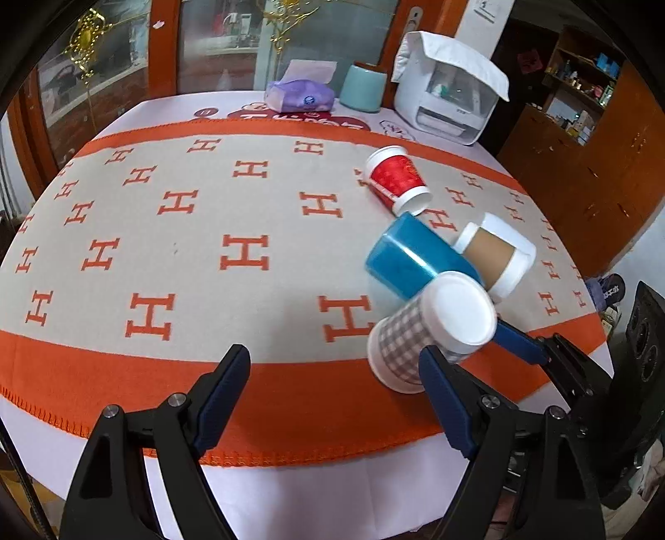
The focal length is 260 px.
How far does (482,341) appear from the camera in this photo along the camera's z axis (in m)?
0.130

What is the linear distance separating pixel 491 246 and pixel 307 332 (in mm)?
210

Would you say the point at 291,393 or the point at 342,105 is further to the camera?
the point at 342,105

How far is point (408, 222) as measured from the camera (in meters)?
0.208

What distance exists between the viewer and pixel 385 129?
507 millimetres

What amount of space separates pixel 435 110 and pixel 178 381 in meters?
0.722

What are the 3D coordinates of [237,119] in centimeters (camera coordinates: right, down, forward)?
(-18.3, -31.7, 40.0)

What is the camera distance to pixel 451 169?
0.458m

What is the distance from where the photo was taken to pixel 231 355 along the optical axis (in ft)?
0.325

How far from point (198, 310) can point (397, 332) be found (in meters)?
0.155

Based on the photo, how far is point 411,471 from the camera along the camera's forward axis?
150 millimetres

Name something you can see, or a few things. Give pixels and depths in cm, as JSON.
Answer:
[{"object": "tissue pack", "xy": [299, 98], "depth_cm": 43.8}, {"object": "white appliance", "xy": [445, 92], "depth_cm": 47.0}, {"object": "teal canister", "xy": [362, 87], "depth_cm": 49.9}]

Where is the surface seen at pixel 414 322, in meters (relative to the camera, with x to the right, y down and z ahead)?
(0.051, 0.025, 0.150)

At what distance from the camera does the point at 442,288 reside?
147 mm

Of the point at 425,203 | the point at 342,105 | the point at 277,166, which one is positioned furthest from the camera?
the point at 342,105

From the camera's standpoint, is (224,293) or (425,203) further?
(425,203)

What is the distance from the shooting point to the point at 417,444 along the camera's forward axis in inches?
6.44

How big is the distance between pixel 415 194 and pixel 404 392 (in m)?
0.209
